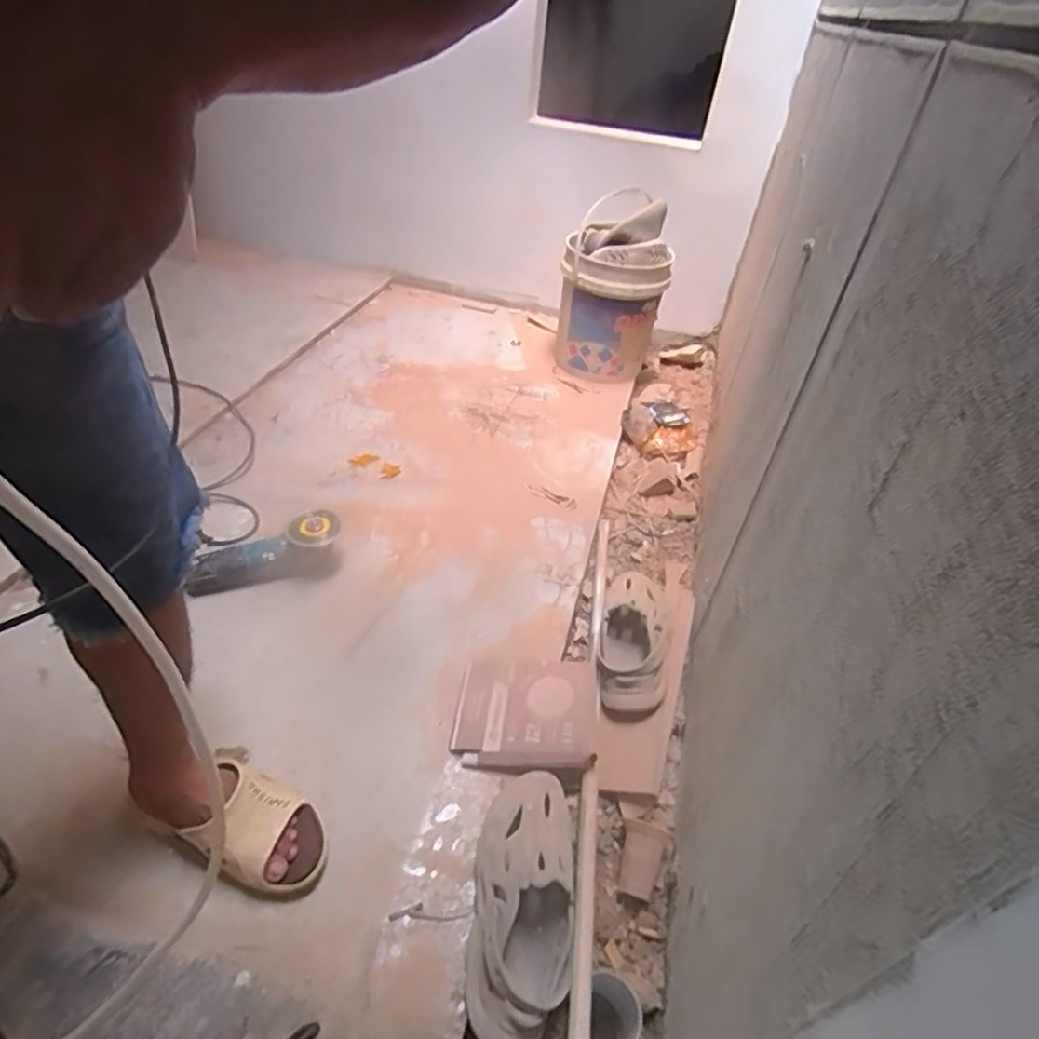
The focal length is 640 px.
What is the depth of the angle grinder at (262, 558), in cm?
107.6
